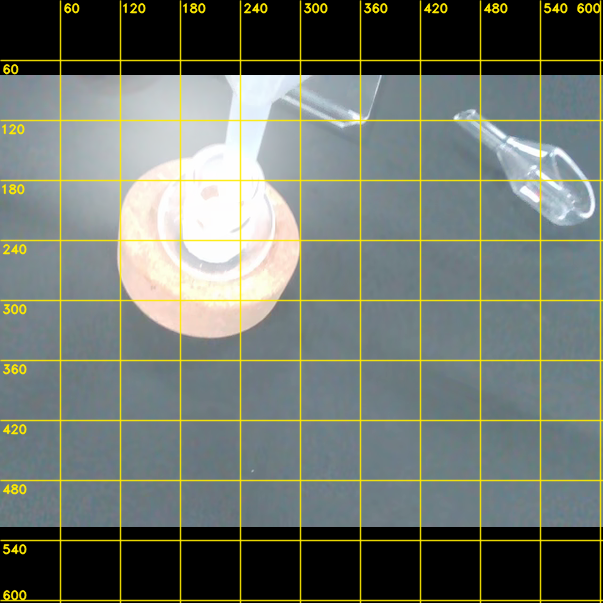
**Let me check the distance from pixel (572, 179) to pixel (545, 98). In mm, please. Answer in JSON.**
{"answer_mm": 100}

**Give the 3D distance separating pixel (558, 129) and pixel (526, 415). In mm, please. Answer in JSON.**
{"answer_mm": 236}

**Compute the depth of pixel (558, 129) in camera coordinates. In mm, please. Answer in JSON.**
{"answer_mm": 425}

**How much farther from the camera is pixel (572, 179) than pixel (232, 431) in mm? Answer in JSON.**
{"answer_mm": 131}

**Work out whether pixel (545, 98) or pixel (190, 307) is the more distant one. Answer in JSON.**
{"answer": "pixel (545, 98)"}

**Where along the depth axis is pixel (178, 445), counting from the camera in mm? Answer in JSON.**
{"answer_mm": 233}

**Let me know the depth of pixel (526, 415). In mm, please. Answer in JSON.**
{"answer_mm": 297}

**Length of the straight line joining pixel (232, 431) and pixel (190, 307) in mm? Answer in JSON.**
{"answer_mm": 55}

